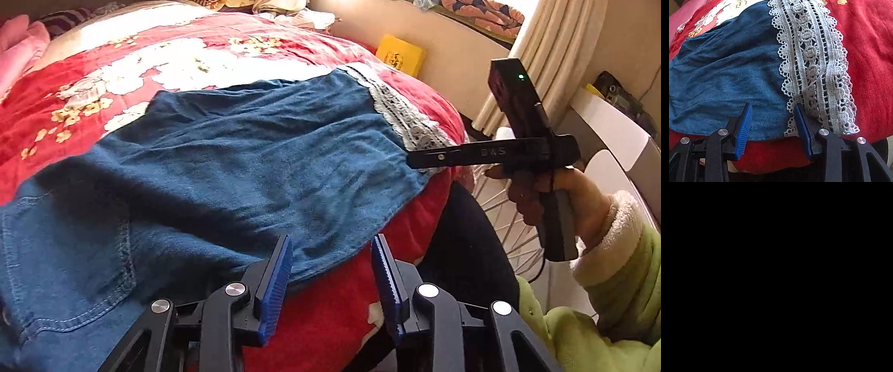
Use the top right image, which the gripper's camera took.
depth of the spot at [743, 134]
roughly 88 millimetres

What's the straight distance from the spot at [673, 73] over to the spot at [881, 73]?
roughly 335 millimetres

How far is the spot at [802, 99] from me, looking through this camera?
roughly 114 millimetres

At what distance from the camera does the spot at [881, 73] appear?
roughly 92 millimetres

